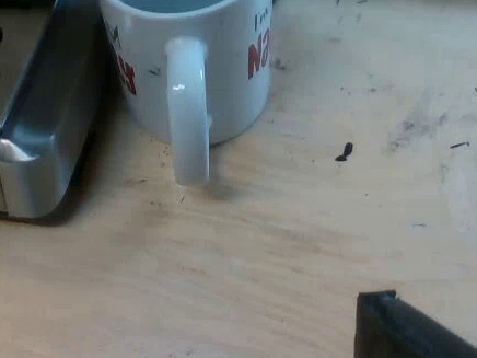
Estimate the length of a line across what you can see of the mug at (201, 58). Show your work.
Actual size ≈ 7.7 cm
Edges: (115, 58), (268, 58)
Size in pixels = 268 - 115 = 153 px
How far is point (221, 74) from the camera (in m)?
0.317
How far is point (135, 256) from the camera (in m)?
0.334
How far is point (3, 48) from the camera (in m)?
0.340
